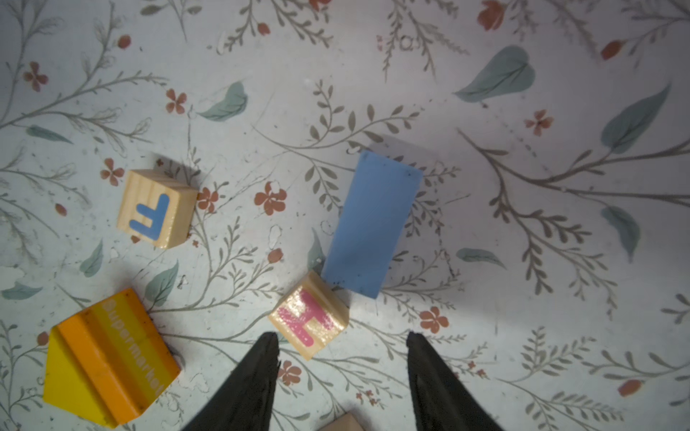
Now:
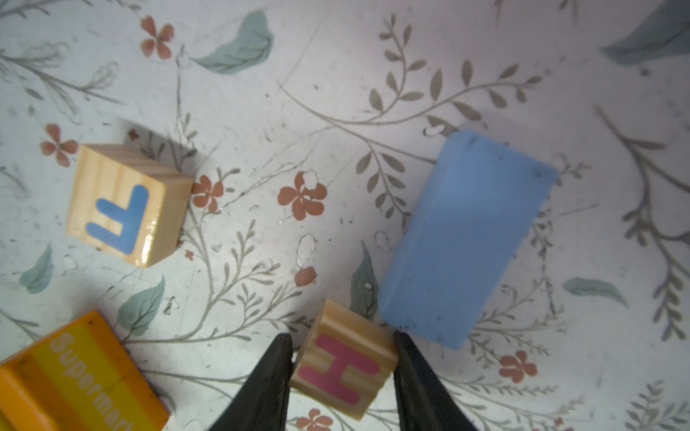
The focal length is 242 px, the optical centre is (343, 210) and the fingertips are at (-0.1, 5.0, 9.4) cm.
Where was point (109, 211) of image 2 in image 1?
[144, 212]
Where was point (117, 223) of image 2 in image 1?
[149, 219]
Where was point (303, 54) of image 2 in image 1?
[267, 106]
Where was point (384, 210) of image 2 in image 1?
[326, 205]
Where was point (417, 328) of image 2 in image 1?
[346, 283]
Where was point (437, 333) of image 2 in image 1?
[359, 286]
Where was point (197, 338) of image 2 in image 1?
[200, 306]
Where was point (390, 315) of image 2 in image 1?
[327, 275]
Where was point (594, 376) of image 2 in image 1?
[492, 326]
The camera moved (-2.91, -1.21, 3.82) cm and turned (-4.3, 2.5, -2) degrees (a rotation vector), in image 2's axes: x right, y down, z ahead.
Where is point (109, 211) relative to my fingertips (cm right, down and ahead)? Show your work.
Match in image 1: (144, 212)
Lens distortion: small
With the camera's turn undone = (144, 212) rotated by (4.3, -2.5, 2) degrees = (125, 186)
Shift in y = 186 - 211 = -25 px
Pixels from centre = 186 - 210 = -24 px
Depth = (focal length * move down - pixels from centre * move ahead) / shift = (242 * (-1.21) - (-24) * 3.82) / (-25) = (-292.82 - (-91.68)) / (-25) = -201.14 / (-25) = 8.0 cm
Right of the camera = (x - centre x) * depth / focal length = (109 - 343) * 8.0 / 242 = -7.7 cm
Down from the camera = (y - centre y) * depth / focal length = (211 - 210) * 8.0 / 242 = 0.0 cm
Offset = (right, down, depth) - fingertips = (-7.7, 0.0, 8.0) - (-0.1, 5.0, 9.4) = (-7.6, -5.0, -1.4) cm
Between the fingers? no
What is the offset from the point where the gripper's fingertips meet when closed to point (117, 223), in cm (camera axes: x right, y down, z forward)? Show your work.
Match in image 1: (149, 219)
Lens distortion: small
With the camera's turn undone = (149, 219) rotated by (4.3, -2.5, 2) degrees = (131, 194)
Shift in y = 194 - 223 = -29 px
Pixels from centre = 194 - 210 = -16 px
Depth = (focal length * move down - pixels from centre * move ahead) / shift = (242 * (-1.21) - (-16) * 3.82) / (-29) = (-292.82 - (-61.12)) / (-29) = -231.7 / (-29) = 8.0 cm
Right of the camera = (x - centre x) * depth / focal length = (117 - 343) * 8.0 / 242 = -7.5 cm
Down from the camera = (y - centre y) * depth / focal length = (223 - 210) * 8.0 / 242 = 0.4 cm
Offset = (right, down, depth) - fingertips = (-7.5, 0.4, 8.0) - (-0.1, 5.0, 9.4) = (-7.4, -4.6, -1.4) cm
Between the fingers? no
